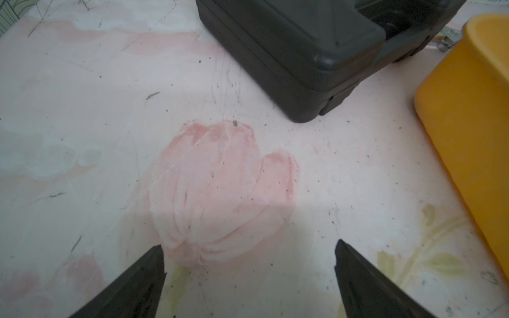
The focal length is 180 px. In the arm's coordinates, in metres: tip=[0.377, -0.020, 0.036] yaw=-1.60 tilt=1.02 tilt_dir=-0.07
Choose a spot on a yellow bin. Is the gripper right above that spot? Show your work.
Yellow bin: pixel (462, 96)
Spot straight below the gripper: (249, 258)
Offset right in the image: about 0.155 m
Offset up in the image: about 0.097 m
Image right, in the arm's axes = (cos(yaw), sin(yaw)) = (cos(-1.60), sin(-1.60)) = (-0.029, -1.000)
Image up, in the arm's axes = (-sin(yaw), cos(yaw)) = (1.000, -0.029)
Move = offset right * image right + offset up * image up = 0.155 * (-0.029, -1.000) + 0.097 * (1.000, -0.029) = (0.093, -0.158) m
New position = tip + move = (0.377, -0.020) + (0.093, -0.158) = (0.470, -0.178) m
Length of the move = sqrt(0.093^2 + (-0.158)^2) = 0.183 m
Lined up (within 0.02 m)? 0.183 >= 0.02, so no
